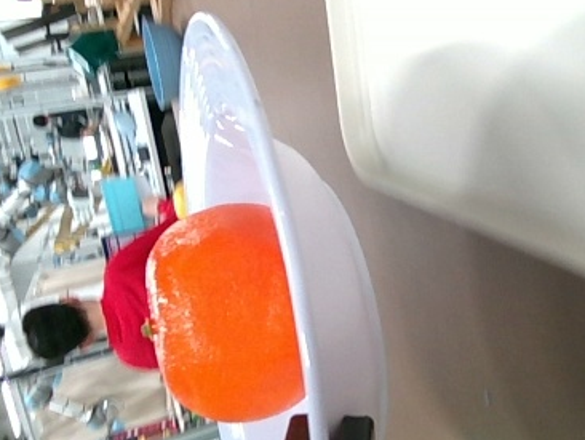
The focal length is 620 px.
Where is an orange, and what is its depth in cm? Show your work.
Pixel: (226, 338)
Edge pixels: (203, 211), (239, 421)
Span in the image = √((239 - 203)² + (421 - 211)²) = 213 px
Physical span ≈ 6.7 cm
Distance from the camera = focal length × physical span / span in the image = 620 × 6.7 / 213 = 19.5 cm
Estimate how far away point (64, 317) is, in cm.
188.4
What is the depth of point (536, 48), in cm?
23.8
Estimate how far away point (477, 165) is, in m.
0.29
